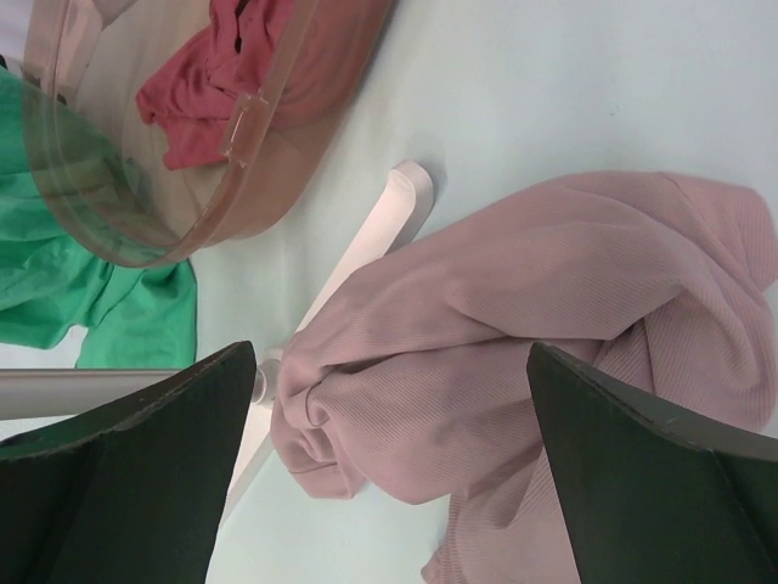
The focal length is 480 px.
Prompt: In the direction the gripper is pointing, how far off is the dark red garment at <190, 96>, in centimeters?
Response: ~33.6 centimeters

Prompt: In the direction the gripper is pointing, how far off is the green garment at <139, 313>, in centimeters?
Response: ~18.0 centimeters

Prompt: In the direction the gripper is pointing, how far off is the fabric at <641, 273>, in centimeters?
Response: ~5.0 centimeters

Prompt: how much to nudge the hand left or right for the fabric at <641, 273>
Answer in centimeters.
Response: 10.4 centimeters right

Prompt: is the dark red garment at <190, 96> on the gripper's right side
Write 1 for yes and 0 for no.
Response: 0

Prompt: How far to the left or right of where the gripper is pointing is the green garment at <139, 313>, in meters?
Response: 0.234 meters left

